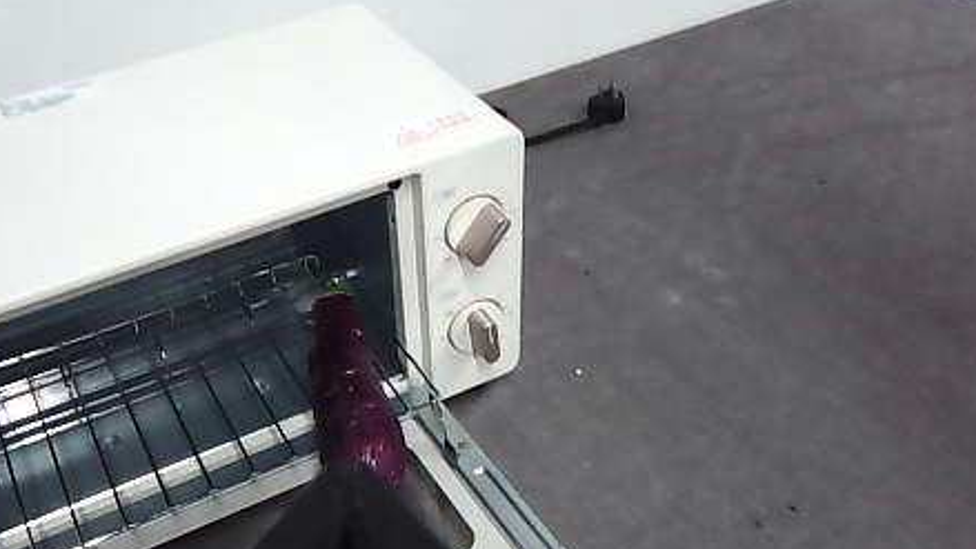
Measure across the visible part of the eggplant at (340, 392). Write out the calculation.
Actual span ≈ 3.9 cm
Edge pixels: (314, 401), (379, 379)
Apparent span = √((379 − 314)² + (401 − 379)²) = 69 px
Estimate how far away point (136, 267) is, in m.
0.48
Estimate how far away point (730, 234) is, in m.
0.78
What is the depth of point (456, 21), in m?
0.94
